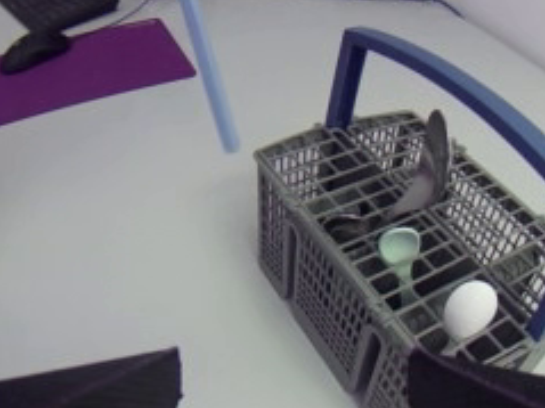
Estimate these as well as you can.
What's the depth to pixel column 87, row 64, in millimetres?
740 millimetres

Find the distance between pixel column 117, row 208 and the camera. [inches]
19.8 inches

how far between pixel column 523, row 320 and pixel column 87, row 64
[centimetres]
69.7 centimetres

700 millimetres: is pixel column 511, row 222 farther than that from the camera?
No

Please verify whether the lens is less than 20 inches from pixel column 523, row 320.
Yes

